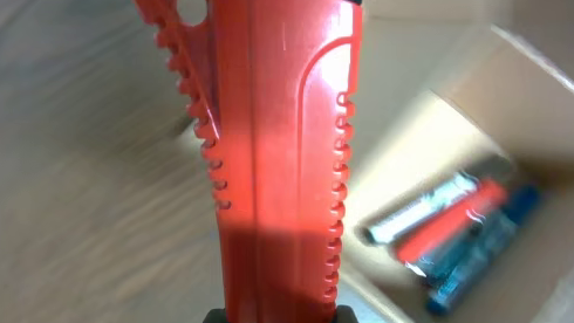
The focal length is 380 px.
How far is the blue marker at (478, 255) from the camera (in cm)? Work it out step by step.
Physical size ~ 14.2 cm
Edges: (434, 313), (533, 186)
Size in pixels = sqrt((533 - 434)**2 + (313 - 186)**2) = 161 px
Distance = focal length * physical size / size in pixels = 380 * 14.2 / 161 = 33.5 cm
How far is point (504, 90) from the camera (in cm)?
28.0
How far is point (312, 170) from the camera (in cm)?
6.6
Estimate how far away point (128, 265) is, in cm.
32.5
